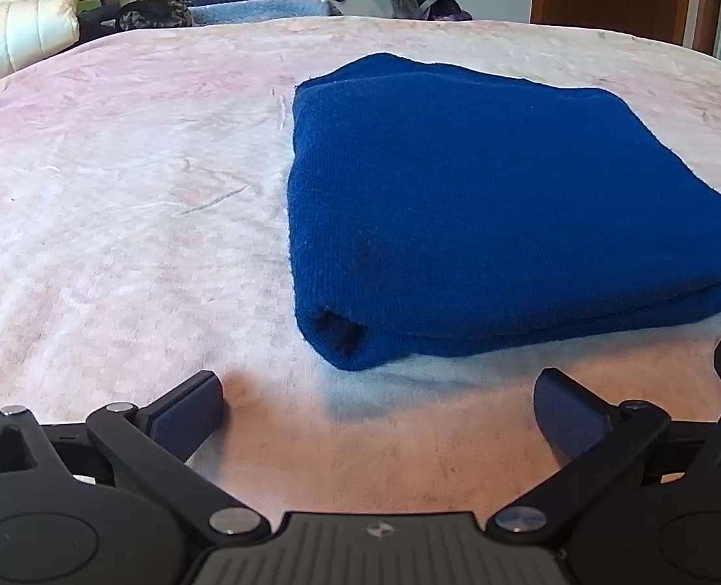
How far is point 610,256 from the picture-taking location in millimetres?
157

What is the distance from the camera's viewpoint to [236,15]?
2.970ft

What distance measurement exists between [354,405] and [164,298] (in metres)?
0.09

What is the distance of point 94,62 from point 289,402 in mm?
598

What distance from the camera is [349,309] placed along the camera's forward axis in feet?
0.44

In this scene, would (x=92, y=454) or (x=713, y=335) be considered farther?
(x=713, y=335)

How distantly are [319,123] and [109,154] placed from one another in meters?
0.17

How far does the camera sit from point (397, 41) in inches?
21.54

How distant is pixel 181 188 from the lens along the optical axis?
0.25 m

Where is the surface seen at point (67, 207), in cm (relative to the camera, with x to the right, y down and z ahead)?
(-16.8, -4.6, 24.0)

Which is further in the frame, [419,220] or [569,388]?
[419,220]

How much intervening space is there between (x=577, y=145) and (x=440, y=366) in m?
0.14

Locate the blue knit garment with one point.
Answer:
(490,212)

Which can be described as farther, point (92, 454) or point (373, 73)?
point (373, 73)

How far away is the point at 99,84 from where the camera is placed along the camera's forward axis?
1.431ft

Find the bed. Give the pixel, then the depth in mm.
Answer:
(80,219), 229 mm

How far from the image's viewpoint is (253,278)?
0.19 m

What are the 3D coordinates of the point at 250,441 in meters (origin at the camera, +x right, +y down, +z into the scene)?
(-0.033, 0.044, 0.137)

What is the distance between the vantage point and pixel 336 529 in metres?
0.06
